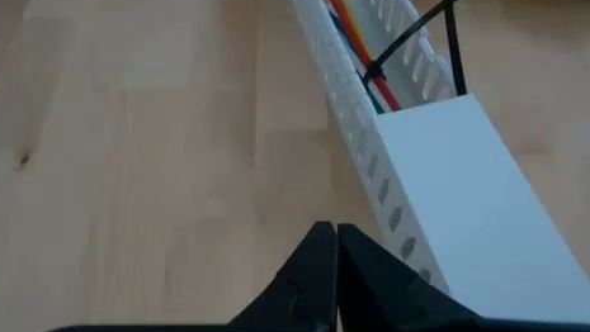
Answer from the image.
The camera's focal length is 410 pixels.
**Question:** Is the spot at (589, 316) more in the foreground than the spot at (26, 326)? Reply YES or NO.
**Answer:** YES.

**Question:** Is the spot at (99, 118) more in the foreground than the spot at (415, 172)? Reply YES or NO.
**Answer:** NO.

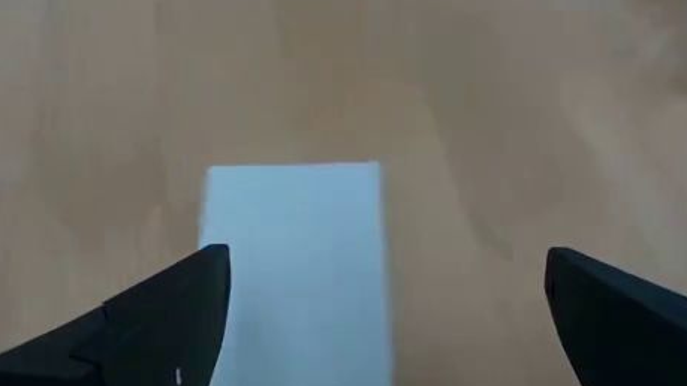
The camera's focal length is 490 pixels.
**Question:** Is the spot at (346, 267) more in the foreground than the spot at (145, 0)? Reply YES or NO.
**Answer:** YES.

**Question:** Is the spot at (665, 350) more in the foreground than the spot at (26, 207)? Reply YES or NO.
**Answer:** YES.

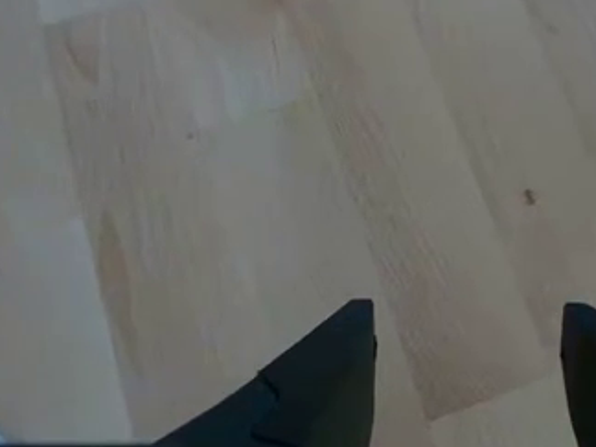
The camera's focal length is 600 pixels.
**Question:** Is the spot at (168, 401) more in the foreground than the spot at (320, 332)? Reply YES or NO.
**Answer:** NO.

